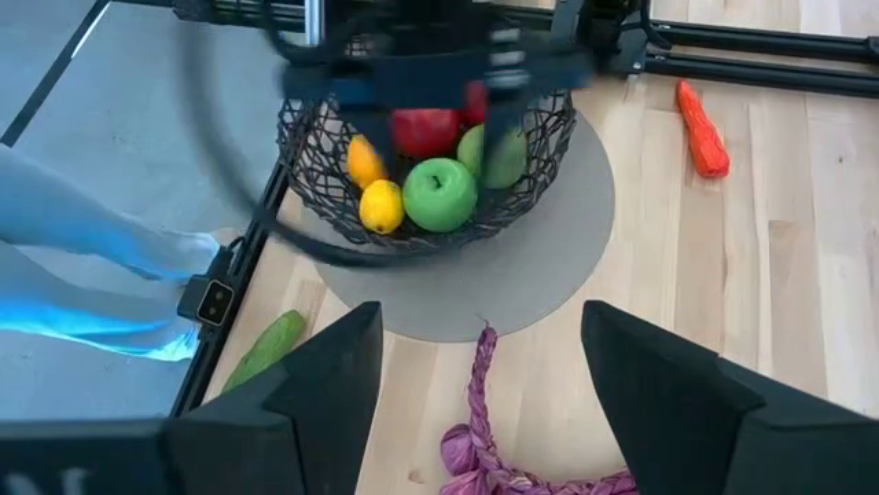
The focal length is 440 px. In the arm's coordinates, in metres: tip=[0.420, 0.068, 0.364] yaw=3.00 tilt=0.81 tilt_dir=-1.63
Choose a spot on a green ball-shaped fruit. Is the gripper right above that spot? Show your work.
Green ball-shaped fruit: pixel (441, 183)
Going straight down, the gripper lands at: (485, 416)
Offset right in the picture ≈ -0.034 m
Offset up in the picture ≈ 0.225 m
Picture right, in the arm's axes = (cos(yaw), sin(yaw)) = (cos(3.00), sin(3.00)) = (-0.990, 0.141)
Picture up, in the arm's axes = (-sin(yaw), cos(yaw)) = (-0.141, -0.990)
Move = offset right × picture right + offset up × picture up = -0.034 × (-0.990, 0.141) + 0.225 × (-0.141, -0.990) = (0.002, -0.228) m
Goal = tip + move = (0.420, 0.068) + (0.002, -0.228) = (0.422, -0.160) m
Length of the move = √(0.002² + (-0.228)²) = 0.228 m
Lined up (within 0.02 m)? 0.228 ≥ 0.02, so no
